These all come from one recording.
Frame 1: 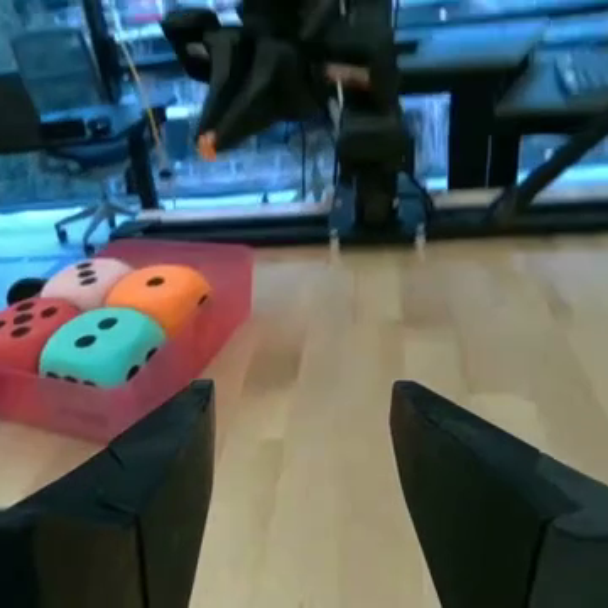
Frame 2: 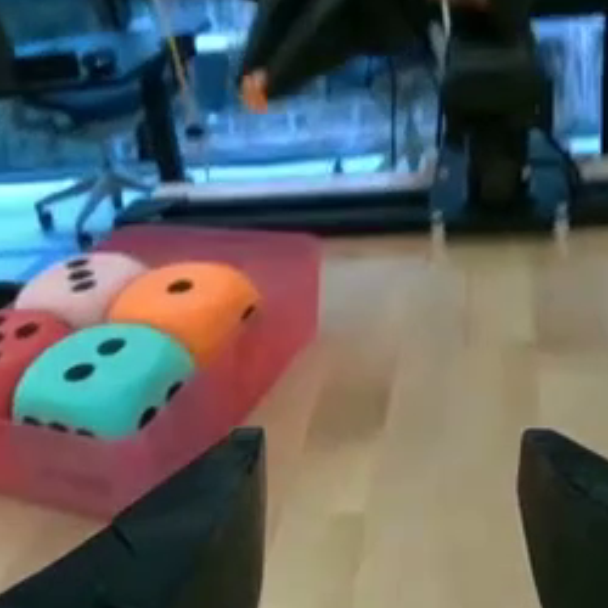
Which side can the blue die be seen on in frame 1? left
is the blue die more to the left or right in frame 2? left
